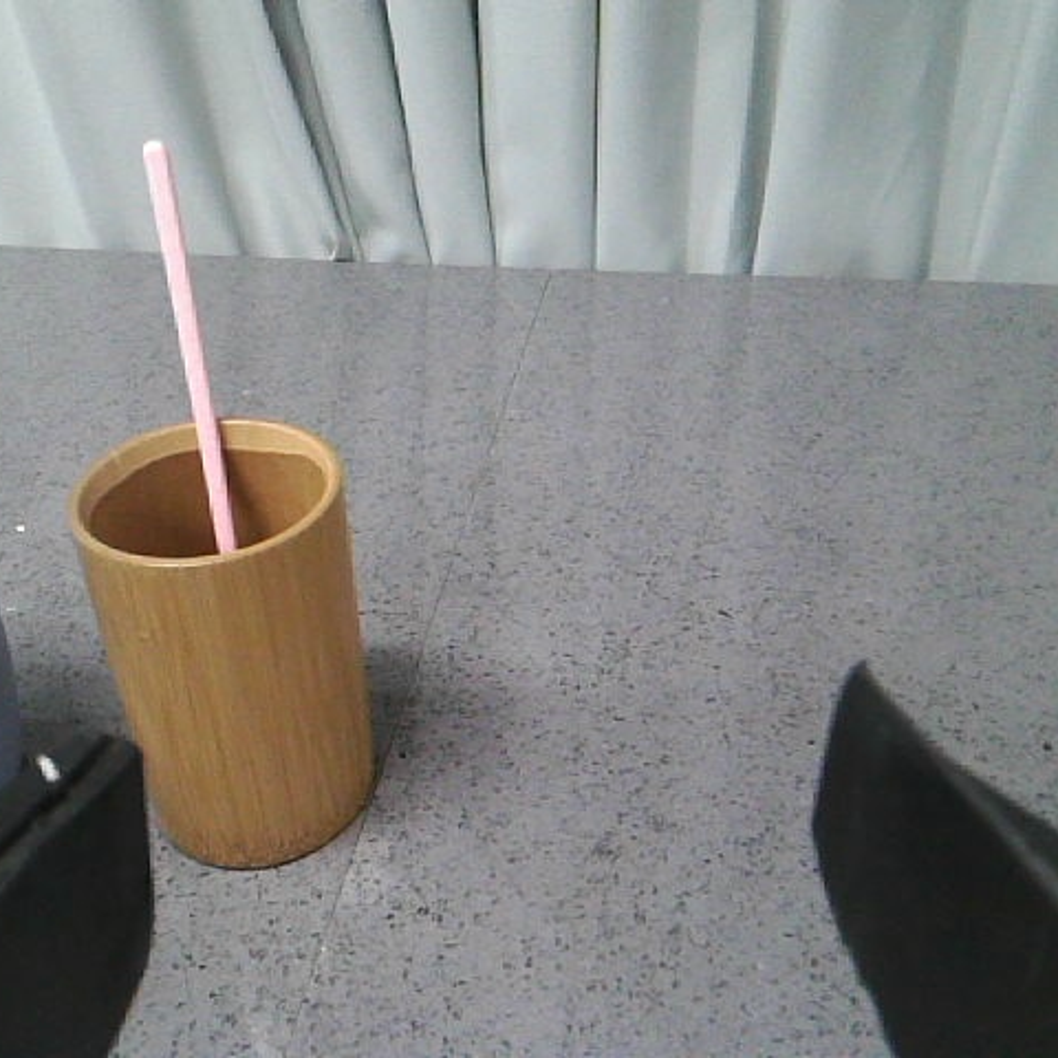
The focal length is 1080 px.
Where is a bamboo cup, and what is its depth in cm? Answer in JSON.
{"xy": [232, 649], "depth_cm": 31.4}
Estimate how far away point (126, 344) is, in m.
0.707
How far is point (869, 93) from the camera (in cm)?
67.5
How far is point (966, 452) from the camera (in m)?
0.557
